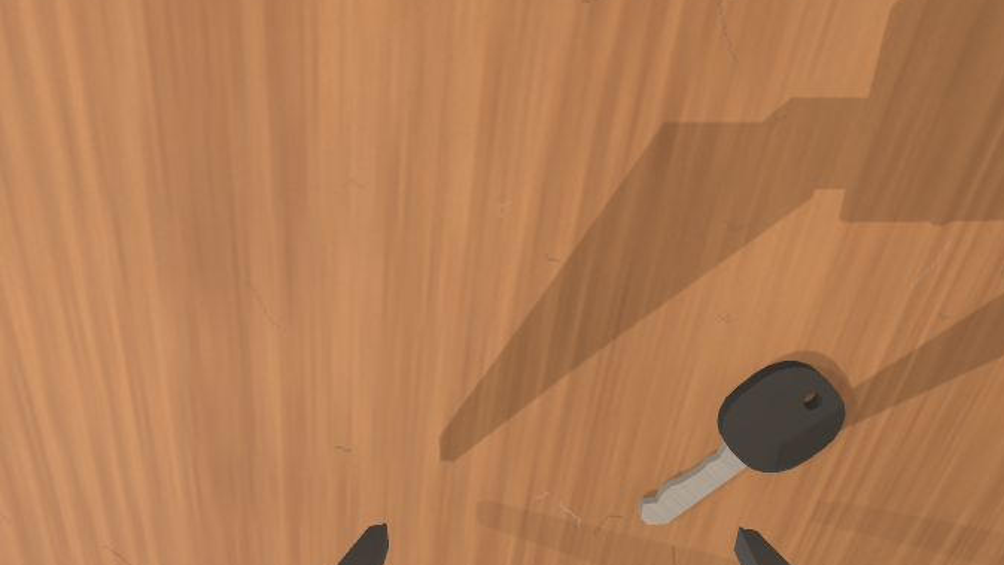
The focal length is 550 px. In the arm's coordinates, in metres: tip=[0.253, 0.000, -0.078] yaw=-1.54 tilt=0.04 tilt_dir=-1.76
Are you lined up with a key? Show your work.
Key: pixel (758, 434)
Going straight down, the gripper lands at: (557, 487)
Offset right in the image ≈ 0.043 m
Offset up in the image ≈ 0.016 m
Image right, in the arm's axes = (cos(yaw), sin(yaw)) = (cos(-1.54), sin(-1.54)) = (0.031, -1.000)
Image up, in the arm's axes = (-sin(yaw), cos(yaw)) = (1.000, 0.031)
Move = offset right × image right + offset up × image up = 0.043 × (0.031, -1.000) + 0.016 × (1.000, 0.031) = (0.017, -0.043) m
New position = tip + move = (0.253, 0.000) + (0.017, -0.043) = (0.270, -0.043) m
Distance to move = √(0.017² + (-0.043)²) = 0.046 m
Lined up (within 0.02 m)? 0.046 ≥ 0.02, so no
